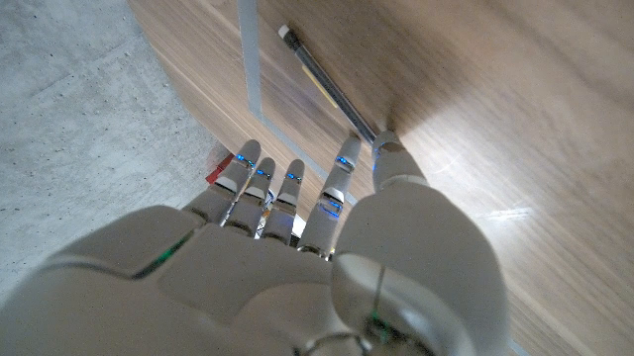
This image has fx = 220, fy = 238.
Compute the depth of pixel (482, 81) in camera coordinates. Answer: Roughly 9.3 centimetres from the viewpoint.
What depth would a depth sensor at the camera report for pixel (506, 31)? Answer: The depth is 7.8 centimetres.
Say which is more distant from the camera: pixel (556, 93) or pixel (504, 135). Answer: Pixel (504, 135).
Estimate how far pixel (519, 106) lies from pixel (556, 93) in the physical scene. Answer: roughly 1.1 centimetres
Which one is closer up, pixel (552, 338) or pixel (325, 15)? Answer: Pixel (325, 15).
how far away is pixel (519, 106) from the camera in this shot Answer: Approximately 9.1 centimetres.
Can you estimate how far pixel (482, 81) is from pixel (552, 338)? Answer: Around 22.9 centimetres, point to point.
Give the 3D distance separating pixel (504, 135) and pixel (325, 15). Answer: They're about 10.5 centimetres apart.
